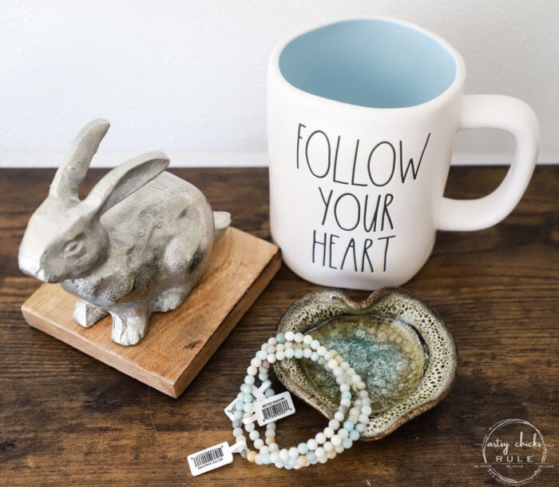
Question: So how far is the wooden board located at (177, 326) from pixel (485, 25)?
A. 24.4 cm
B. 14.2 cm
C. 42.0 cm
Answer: A

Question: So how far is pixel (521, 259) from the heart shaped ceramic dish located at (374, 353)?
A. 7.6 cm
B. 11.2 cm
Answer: B

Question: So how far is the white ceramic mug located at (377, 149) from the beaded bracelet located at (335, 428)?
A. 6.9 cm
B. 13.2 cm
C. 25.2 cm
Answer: B

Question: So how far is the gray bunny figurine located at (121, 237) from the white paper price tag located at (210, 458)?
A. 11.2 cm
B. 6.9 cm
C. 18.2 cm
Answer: A

